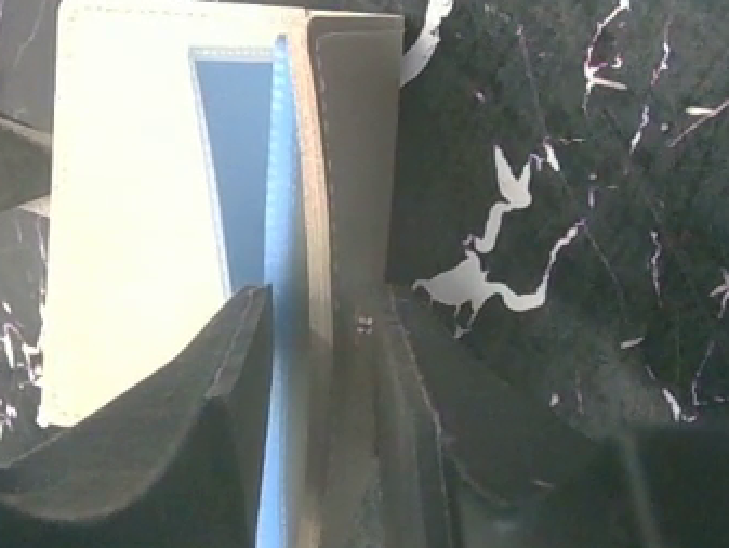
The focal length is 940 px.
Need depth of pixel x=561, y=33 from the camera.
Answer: ~6.9 inches
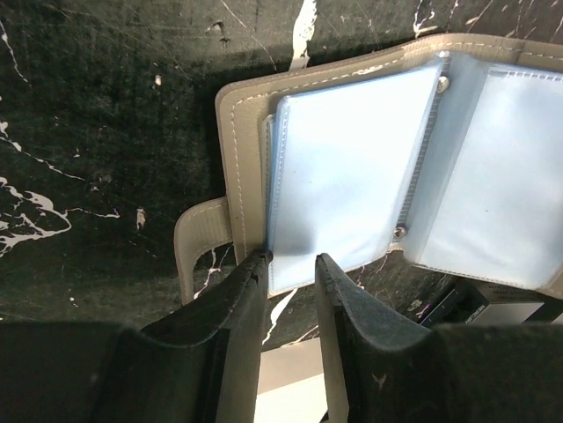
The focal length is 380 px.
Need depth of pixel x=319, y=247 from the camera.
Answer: ~6.2 inches
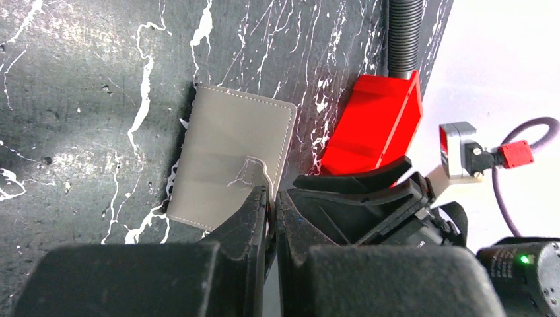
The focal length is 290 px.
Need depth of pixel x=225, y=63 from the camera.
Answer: ~8.8 inches
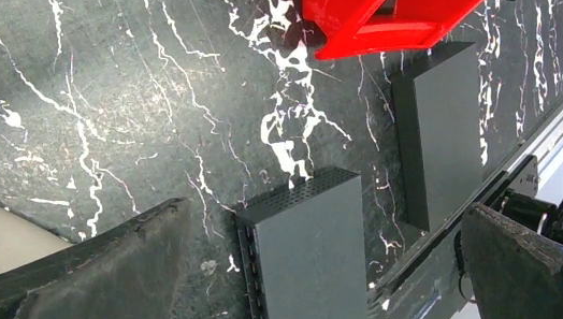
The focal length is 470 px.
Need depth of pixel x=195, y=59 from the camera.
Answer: ~10.9 inches
